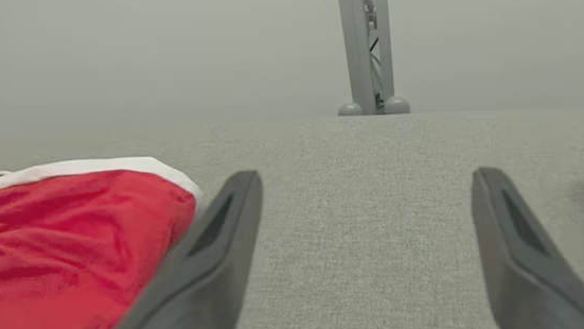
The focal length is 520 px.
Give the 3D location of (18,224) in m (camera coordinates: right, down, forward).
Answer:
(-0.172, 0.037, 0.355)

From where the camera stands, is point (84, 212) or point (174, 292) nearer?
point (174, 292)

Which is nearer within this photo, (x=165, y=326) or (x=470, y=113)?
(x=165, y=326)

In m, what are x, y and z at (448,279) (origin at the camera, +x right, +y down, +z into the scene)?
(0.089, 0.066, 0.292)

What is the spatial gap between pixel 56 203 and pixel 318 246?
16.7 centimetres

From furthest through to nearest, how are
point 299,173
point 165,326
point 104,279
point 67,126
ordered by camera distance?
point 67,126 → point 299,173 → point 104,279 → point 165,326

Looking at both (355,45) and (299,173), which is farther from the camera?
(355,45)

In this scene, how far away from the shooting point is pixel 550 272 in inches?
3.12

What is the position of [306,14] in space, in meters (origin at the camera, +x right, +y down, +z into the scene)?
(0.021, -0.217, 0.746)

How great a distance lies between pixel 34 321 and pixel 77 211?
7.4 cm

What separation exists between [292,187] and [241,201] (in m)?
0.302

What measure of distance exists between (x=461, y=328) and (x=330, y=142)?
0.743ft

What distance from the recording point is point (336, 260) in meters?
0.322

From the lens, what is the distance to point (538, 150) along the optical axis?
15.36 inches

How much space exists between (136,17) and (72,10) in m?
0.099

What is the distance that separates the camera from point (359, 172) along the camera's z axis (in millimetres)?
405

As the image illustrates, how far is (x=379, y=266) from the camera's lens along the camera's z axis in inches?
12.24

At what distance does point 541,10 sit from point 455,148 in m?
0.386

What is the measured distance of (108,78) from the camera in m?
0.867

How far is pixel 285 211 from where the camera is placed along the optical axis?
1.226ft

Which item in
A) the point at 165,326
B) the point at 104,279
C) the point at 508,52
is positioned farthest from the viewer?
the point at 508,52

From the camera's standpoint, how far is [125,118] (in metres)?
0.900

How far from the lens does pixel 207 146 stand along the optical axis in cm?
49.0
